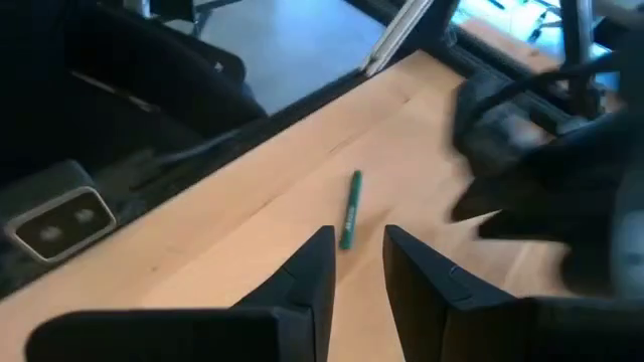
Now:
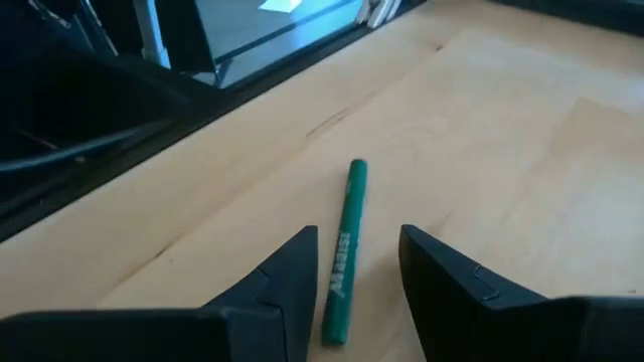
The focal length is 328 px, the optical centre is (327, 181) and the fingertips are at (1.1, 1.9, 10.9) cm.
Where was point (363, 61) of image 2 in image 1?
[361, 104]
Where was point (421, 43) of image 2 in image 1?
[396, 94]
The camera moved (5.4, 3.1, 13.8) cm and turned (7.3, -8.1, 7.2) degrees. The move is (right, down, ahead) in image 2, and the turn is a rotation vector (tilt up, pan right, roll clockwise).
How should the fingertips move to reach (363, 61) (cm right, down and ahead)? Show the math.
Match in image 1: (361, 104)
Lens distortion: small
With the camera's turn undone = (361, 104) rotated by (-7.3, 8.1, -7.2) degrees = (400, 139)
Shift in y = 139 − 61 = 78 px
Pixels from centre = 139 − 181 = -42 px
Depth = (focal length × move down − pixels from centre × move ahead) ÷ shift = (328 × 3.1 − (-42) × 13.8) ÷ 78 = (1016.8 − (-579.6)) ÷ 78 = 1596.4 ÷ 78 = 20.5 cm
Right of the camera = (x − centre x) × depth ÷ focal length = (363 − 327) × 20.5 ÷ 328 = 2.2 cm
Down from the camera = (y − centre y) × depth ÷ focal length = (61 − 181) × 20.5 ÷ 328 = -7.5 cm
From the fingertips = (right, down, depth) − fingertips = (2.2, -7.5, 20.5) − (1.1, 1.9, 10.9) = (1.1, -9.4, 9.6) cm
Is that point where the fingertips would close? no
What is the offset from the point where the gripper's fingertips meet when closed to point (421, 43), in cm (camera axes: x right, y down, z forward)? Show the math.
Match in image 1: (396, 94)
Lens distortion: small
With the camera's turn undone = (396, 94) rotated by (-7.3, 8.1, -7.2) degrees = (434, 124)
Shift in y = 124 − 43 = 81 px
Pixels from centre = 124 − 181 = -57 px
Depth = (focal length × move down − pixels from centre × move ahead) ÷ shift = (328 × 3.1 − (-57) × 13.8) ÷ 81 = (1016.8 − (-786.6)) ÷ 81 = 1803.4 ÷ 81 = 22.3 cm
Right of the camera = (x − centre x) × depth ÷ focal length = (421 − 327) × 22.3 ÷ 328 = 6.4 cm
Down from the camera = (y − centre y) × depth ÷ focal length = (43 − 181) × 22.3 ÷ 328 = -9.4 cm
From the fingertips = (right, down, depth) − fingertips = (6.4, -9.4, 22.3) − (1.1, 1.9, 10.9) = (5.3, -11.3, 11.4) cm
Is that point where the fingertips would close? no
